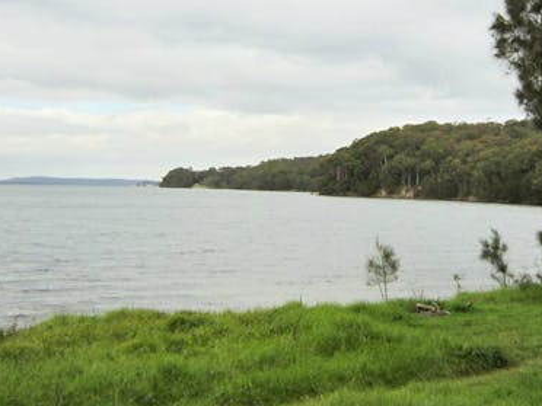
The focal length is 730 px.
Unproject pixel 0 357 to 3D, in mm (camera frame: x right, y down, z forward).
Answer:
(-4300, 2447, 12543)

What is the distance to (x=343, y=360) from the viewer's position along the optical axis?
438 inches

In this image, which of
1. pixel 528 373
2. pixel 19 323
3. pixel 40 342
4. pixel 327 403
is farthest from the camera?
pixel 19 323

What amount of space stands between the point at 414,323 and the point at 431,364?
3.83 meters

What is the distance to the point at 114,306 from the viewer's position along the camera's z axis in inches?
1098

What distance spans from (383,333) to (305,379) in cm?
262

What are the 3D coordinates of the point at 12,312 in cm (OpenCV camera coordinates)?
(-873, 365, 2643)

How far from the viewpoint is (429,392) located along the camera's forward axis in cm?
906

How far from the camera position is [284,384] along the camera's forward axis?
33.3ft

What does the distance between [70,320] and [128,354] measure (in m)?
6.76

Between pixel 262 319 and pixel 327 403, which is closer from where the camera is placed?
pixel 327 403

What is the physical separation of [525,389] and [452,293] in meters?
22.4

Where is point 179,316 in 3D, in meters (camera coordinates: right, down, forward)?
(-1.92, 2.42, 16.28)

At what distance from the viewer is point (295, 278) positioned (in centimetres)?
3762

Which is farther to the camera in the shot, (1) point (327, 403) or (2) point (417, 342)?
(2) point (417, 342)

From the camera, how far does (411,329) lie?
1357cm

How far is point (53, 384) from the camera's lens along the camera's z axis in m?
10.1

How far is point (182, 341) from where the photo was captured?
1338cm

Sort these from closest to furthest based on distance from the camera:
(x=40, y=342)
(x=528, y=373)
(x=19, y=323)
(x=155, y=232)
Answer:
(x=528, y=373), (x=40, y=342), (x=19, y=323), (x=155, y=232)

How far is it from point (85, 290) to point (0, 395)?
2324 cm

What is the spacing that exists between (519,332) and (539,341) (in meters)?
1.00

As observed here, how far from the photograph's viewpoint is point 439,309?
16787 mm

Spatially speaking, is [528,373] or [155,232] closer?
[528,373]
